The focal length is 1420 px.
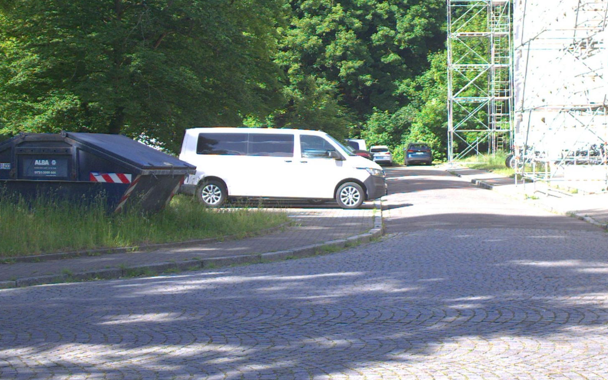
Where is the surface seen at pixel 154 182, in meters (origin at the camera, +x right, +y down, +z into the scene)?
(-2.27, -0.11, 21.64)

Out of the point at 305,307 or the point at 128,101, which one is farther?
the point at 128,101

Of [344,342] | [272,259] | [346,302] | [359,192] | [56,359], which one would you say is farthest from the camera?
[359,192]

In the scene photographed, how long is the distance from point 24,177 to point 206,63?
3120 cm

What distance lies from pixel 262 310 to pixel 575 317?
2.71m

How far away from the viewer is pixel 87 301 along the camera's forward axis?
13.8m

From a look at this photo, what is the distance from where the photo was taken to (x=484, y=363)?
32.1ft

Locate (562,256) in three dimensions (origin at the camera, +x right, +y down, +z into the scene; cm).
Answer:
(344, 88, 1893)

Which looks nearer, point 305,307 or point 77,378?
point 77,378

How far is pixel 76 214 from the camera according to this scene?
835 inches

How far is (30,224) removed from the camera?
2034cm

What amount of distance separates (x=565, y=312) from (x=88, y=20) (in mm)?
39961

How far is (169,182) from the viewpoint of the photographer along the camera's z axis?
22128mm

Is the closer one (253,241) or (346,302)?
(346,302)

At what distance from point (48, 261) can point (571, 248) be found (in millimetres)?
7515

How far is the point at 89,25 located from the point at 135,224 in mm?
31817

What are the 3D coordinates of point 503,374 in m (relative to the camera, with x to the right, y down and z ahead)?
(1.30, 1.19, 9.27)

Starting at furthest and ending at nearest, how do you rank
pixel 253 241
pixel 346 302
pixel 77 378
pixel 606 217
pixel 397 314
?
pixel 606 217, pixel 253 241, pixel 346 302, pixel 397 314, pixel 77 378

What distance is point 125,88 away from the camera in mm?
49568

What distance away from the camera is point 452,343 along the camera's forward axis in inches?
423

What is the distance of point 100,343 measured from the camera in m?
10.7

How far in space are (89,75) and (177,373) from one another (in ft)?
151

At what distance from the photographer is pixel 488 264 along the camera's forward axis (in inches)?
699
